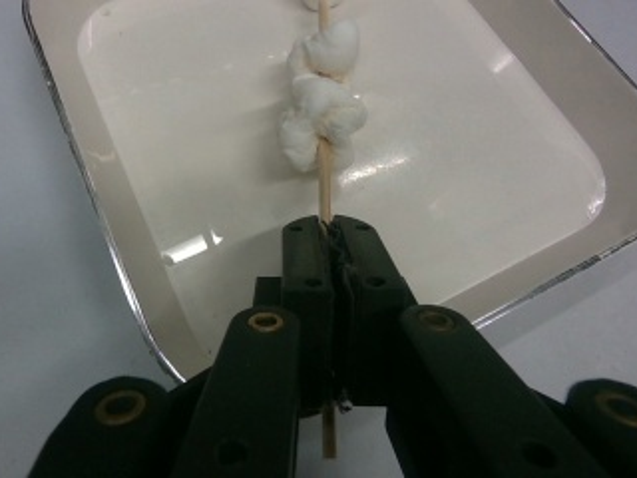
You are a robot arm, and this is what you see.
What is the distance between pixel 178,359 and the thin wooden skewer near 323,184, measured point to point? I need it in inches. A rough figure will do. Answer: 2 in
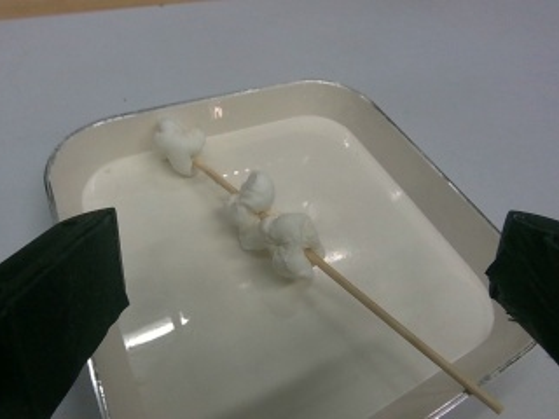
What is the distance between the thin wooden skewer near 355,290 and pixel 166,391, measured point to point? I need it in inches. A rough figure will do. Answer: 3 in
